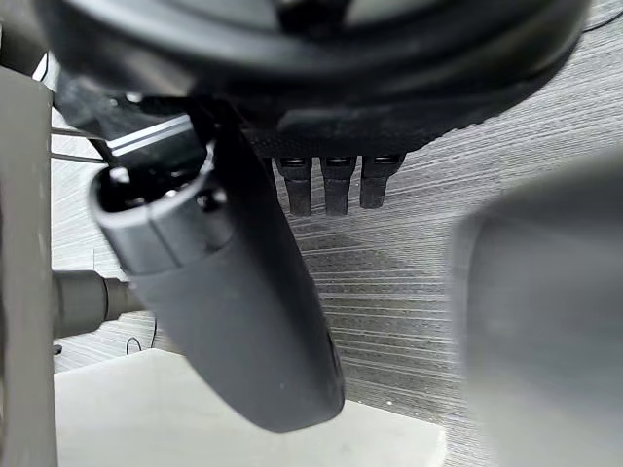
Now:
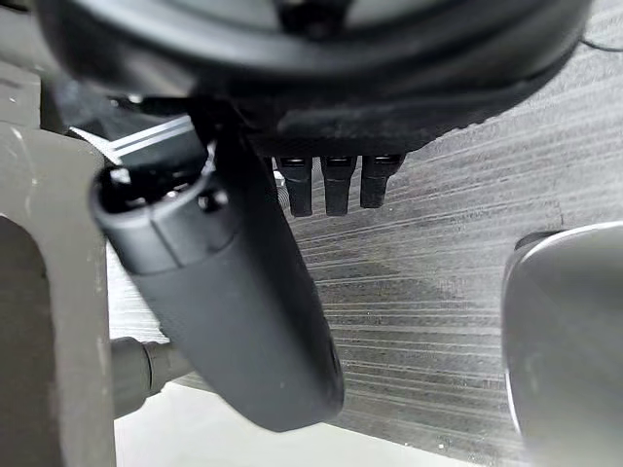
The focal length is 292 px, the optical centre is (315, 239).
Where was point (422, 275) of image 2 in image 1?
[382, 246]
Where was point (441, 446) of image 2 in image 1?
[389, 402]
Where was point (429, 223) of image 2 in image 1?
[390, 197]
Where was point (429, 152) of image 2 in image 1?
hidden
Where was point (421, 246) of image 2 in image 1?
[382, 219]
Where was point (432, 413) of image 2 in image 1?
[383, 372]
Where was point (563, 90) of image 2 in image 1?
hidden
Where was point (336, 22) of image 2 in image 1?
on the gripper
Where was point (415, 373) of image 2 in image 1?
[370, 336]
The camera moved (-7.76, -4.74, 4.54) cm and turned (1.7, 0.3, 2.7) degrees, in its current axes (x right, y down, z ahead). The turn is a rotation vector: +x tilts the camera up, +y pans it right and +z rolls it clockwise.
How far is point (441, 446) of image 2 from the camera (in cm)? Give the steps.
Match in image 1: (389, 402)
Lens distortion: small
Without the rotation = (389, 402) rotated by (-1.7, -0.3, -2.7) degrees = (397, 410)
Disparity in x = 397 - 441 = -44 px
Pixels from centre = 397 - 315 = 82 px
Depth = (focal length · move right - pixels from centre · move ahead) / disparity = (292 · (-7.76) - 82 · 4.54) / (-44) = (-2265.92 - 372.28) / (-44) = -2638.2 / (-44) = 60.0 cm
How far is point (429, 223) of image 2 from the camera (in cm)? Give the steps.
Match in image 1: (390, 197)
Lens distortion: small
Without the rotation = (390, 197) rotated by (-1.7, -0.3, -2.7) degrees = (386, 202)
Disparity in x = 386 - 429 = -43 px
Pixels from centre = 386 - 315 = 71 px
Depth = (focal length · move right - pixels from centre · move ahead) / disparity = (292 · (-7.76) - 71 · 4.54) / (-43) = (-2265.92 - 322.34) / (-43) = -2588.26 / (-43) = 60.2 cm
